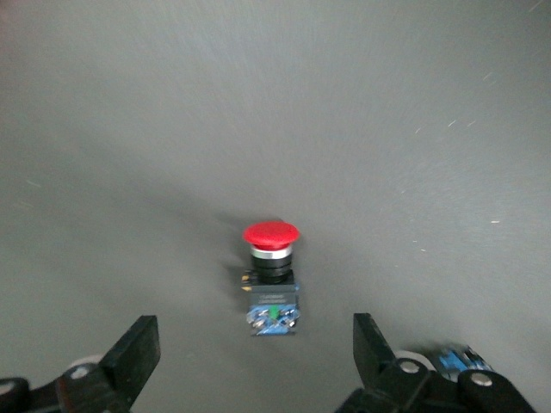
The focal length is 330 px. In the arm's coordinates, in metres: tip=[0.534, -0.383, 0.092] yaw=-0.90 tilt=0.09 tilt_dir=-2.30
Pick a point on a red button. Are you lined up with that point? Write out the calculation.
Red button: at (271, 280)
Where the gripper would land: (261, 282)
Offset right in the image ~ 0.007 m
Offset up in the image ~ 0.001 m
Image right, in the arm's axes = (cos(yaw), sin(yaw)) = (cos(-0.90), sin(-0.90)) = (0.622, -0.783)
Image up, in the arm's axes = (-sin(yaw), cos(yaw)) = (0.783, 0.622)
Move = offset right * image right + offset up * image up = 0.007 * (0.622, -0.783) + 0.001 * (0.783, 0.622) = (0.005, -0.005) m
New position = tip + move = (0.534, -0.383) + (0.005, -0.005) = (0.539, -0.388) m
Length of the move = sqrt(0.005**2 + (-0.005)**2) = 0.007 m
Lined up (within 0.02 m)? 0.007 < 0.02, so yes
